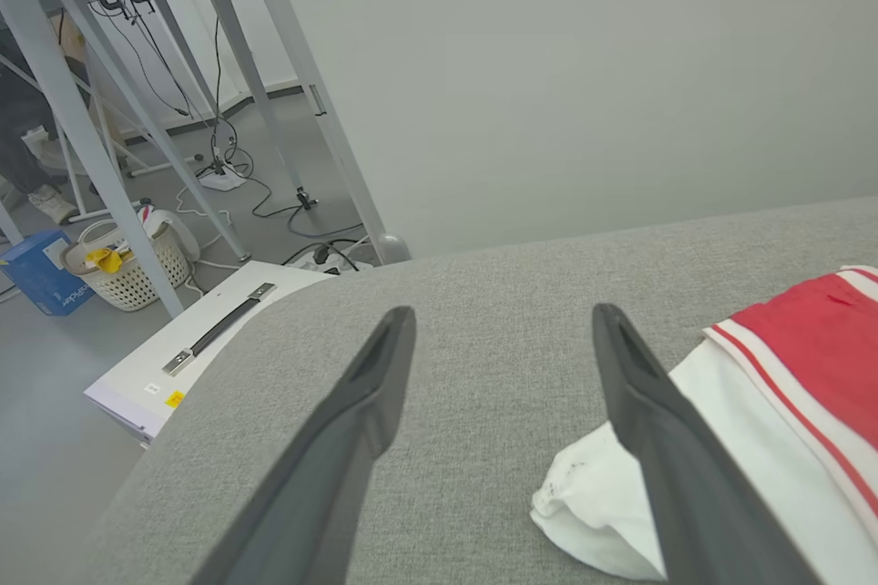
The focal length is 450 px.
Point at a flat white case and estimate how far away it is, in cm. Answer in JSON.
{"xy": [205, 341], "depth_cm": 60.7}
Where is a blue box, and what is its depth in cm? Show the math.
Location: (42, 273)
Opposite edges: (24, 239), (75, 308)
Size in pixels = √((75 - 24)² + (308 - 239)²) = 86 px
Actual size ≈ 19.0 cm
Distance = focal length · actual size / size in pixels = 450 · 19.0 / 86 = 99.4 cm
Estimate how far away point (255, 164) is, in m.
1.627
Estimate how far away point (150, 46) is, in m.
1.731
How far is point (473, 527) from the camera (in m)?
0.169
